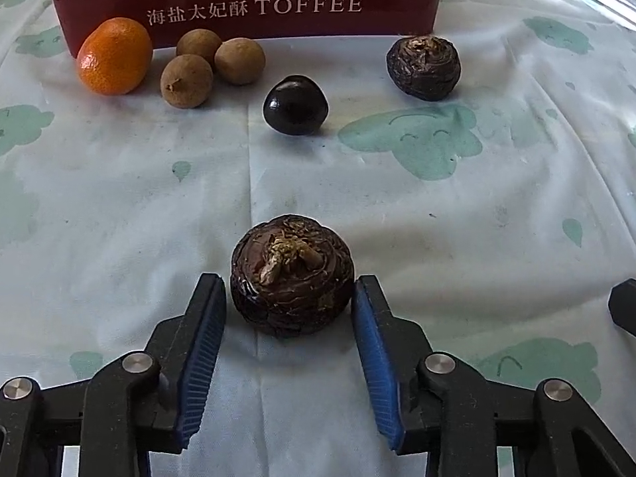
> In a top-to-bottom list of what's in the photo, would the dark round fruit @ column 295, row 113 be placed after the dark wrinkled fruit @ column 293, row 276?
No
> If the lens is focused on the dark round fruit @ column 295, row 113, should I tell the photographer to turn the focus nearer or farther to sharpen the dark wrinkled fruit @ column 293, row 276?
Nearer
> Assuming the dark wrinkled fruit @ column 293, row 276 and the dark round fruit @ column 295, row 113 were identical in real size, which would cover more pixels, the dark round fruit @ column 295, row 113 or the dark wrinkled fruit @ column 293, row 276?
The dark wrinkled fruit
